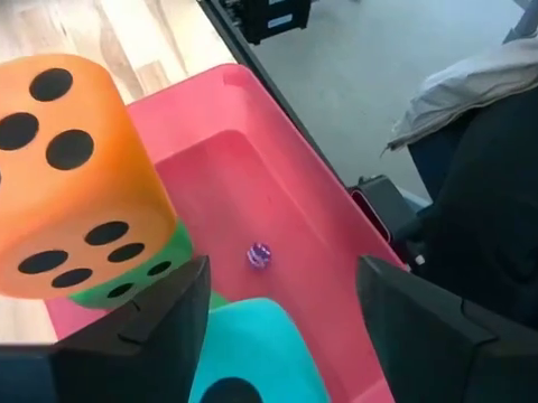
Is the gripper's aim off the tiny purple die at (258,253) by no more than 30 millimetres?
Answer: No
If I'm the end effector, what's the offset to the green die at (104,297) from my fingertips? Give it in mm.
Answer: left: 101, down: 73 and forward: 92
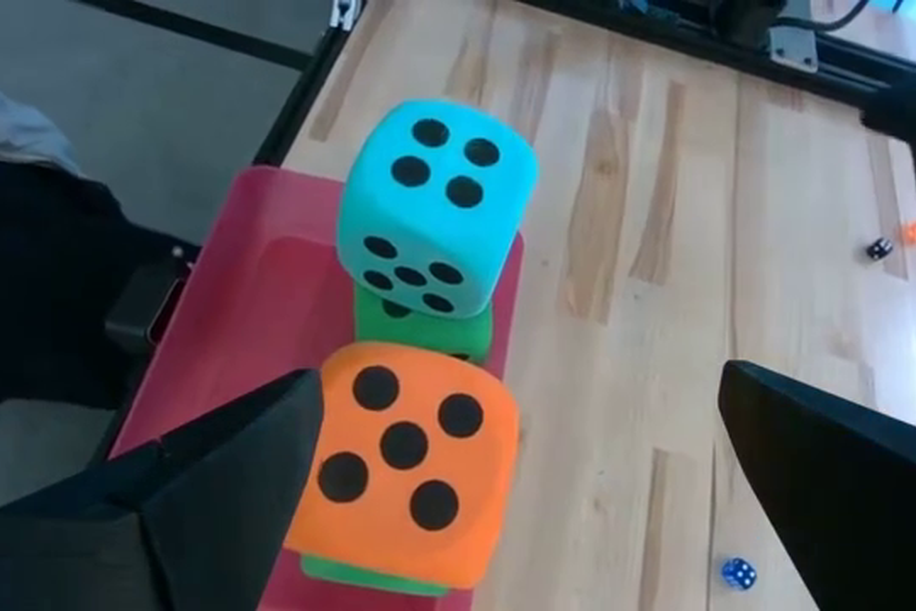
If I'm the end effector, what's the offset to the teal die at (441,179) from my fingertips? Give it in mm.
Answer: left: 29, up: 21 and forward: 155
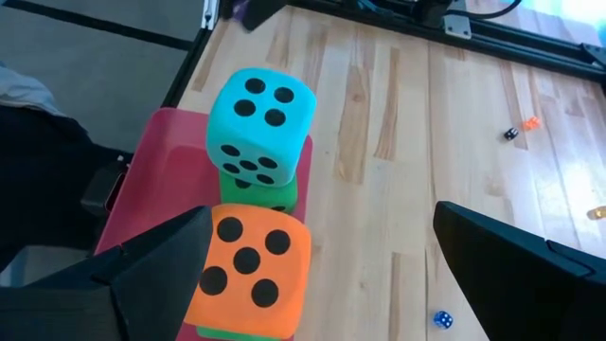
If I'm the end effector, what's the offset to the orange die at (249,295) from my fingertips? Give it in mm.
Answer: left: 42, down: 82 and forward: 53
